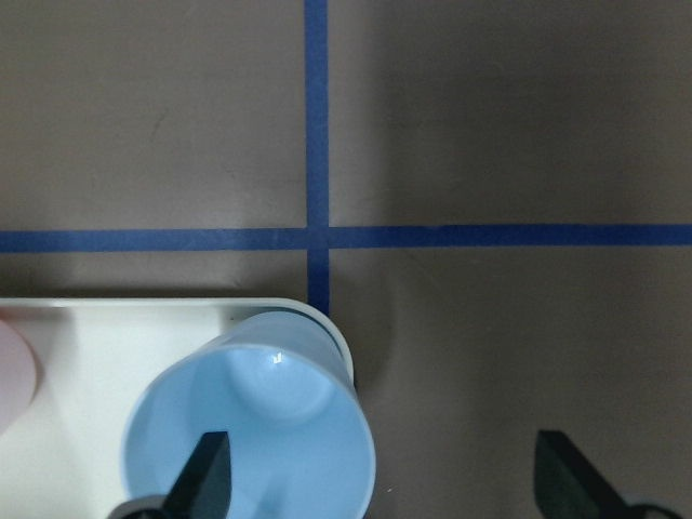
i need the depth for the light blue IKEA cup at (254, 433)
22.4 cm
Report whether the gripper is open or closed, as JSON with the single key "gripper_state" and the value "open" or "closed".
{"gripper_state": "open"}
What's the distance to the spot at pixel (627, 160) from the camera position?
22.5 cm
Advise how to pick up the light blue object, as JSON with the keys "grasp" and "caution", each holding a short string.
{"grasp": "Pinch the wall near the open rim, with one finger inside and one outside.", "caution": "Grip gently and lift it clear of the tray's edge before moving sideways."}
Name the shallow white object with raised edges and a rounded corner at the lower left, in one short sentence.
It is a white tray.
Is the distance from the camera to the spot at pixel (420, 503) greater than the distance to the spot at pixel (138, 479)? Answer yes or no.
Yes
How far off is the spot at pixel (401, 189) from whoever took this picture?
22.5 cm
